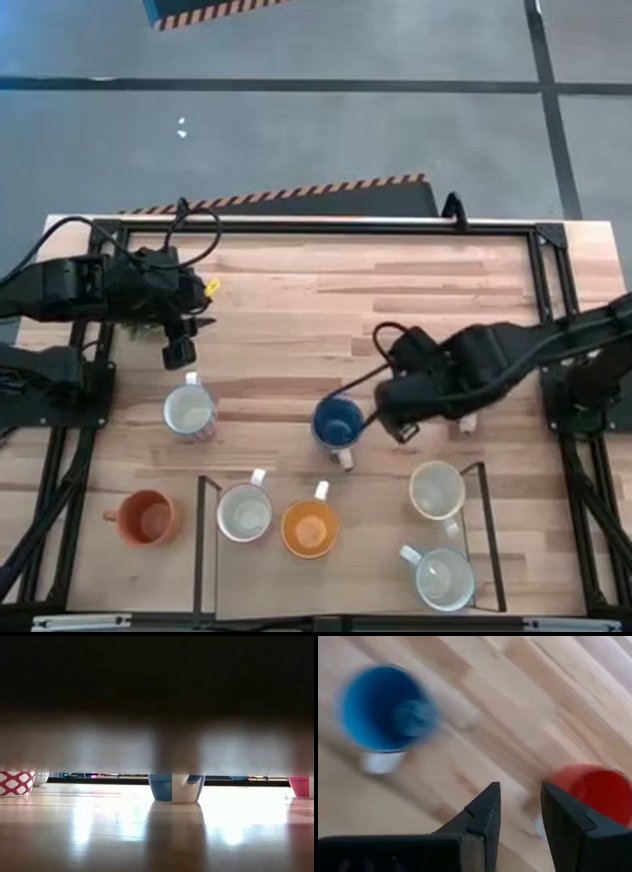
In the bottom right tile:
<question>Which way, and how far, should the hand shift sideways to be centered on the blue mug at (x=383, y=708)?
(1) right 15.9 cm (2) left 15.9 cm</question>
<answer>2</answer>
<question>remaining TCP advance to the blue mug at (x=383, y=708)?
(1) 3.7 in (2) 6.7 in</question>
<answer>2</answer>
